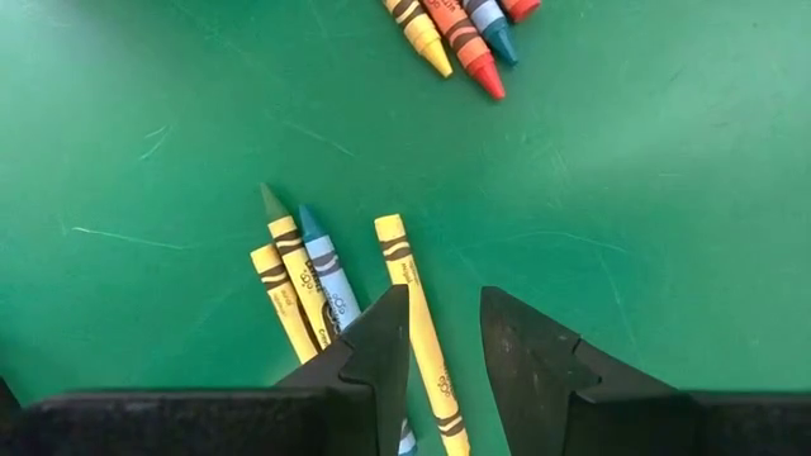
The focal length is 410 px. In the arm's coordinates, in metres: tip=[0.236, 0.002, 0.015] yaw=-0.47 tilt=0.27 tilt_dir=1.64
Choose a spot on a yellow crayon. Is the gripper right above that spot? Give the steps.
Yellow crayon: pixel (389, 228)
Where the gripper would land: (451, 281)
Offset right in the image ~ -0.019 m
Offset up in the image ~ 0.017 m
Image right, in the arm's axes = (cos(yaw), sin(yaw)) = (cos(-0.47), sin(-0.47)) = (0.892, -0.453)
Image up, in the arm's axes = (-sin(yaw), cos(yaw)) = (0.453, 0.892)
Move = offset right * image right + offset up * image up = -0.019 * (0.892, -0.453) + 0.017 * (0.453, 0.892) = (-0.009, 0.024) m
Goal = tip + move = (0.236, 0.002) + (-0.009, 0.024) = (0.227, 0.026) m
Distance to move = sqrt((-0.009)**2 + 0.024**2) = 0.026 m
Lined up (within 0.02 m)? 0.026 >= 0.02, so no
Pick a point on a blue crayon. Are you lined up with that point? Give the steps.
Blue crayon: pixel (319, 246)
Where the gripper would land: (451, 281)
Offset right in the image ~ -0.042 m
Offset up in the image ~ 0.011 m
Image right, in the arm's axes = (cos(yaw), sin(yaw)) = (cos(-0.47), sin(-0.47)) = (0.892, -0.453)
Image up, in the arm's axes = (-sin(yaw), cos(yaw)) = (0.453, 0.892)
Move = offset right * image right + offset up * image up = -0.042 * (0.892, -0.453) + 0.011 * (0.453, 0.892) = (-0.032, 0.029) m
Goal = tip + move = (0.236, 0.002) + (-0.032, 0.029) = (0.204, 0.031) m
Distance to move = sqrt((-0.032)**2 + 0.029**2) = 0.043 m
Lined up (within 0.02 m)? 0.043 >= 0.02, so no
